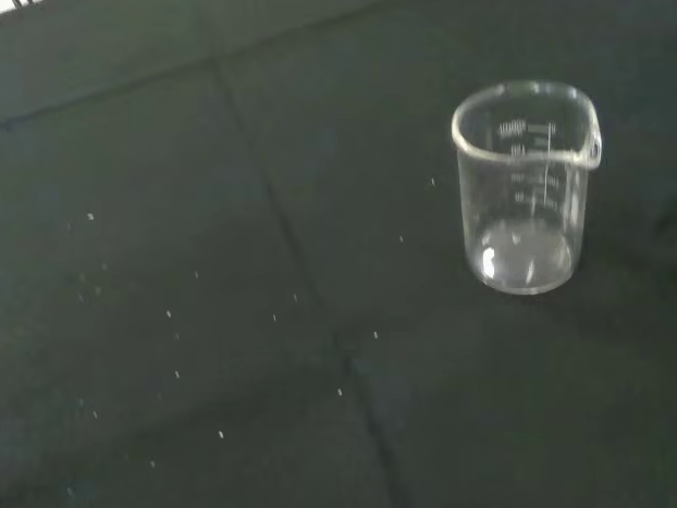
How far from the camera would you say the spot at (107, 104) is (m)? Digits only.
0.632

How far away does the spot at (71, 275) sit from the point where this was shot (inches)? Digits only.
18.1

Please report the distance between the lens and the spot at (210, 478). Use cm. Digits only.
32.8

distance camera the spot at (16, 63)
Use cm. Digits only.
74.0

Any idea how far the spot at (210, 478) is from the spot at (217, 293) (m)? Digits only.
0.127

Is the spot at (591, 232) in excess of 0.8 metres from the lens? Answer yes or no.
no

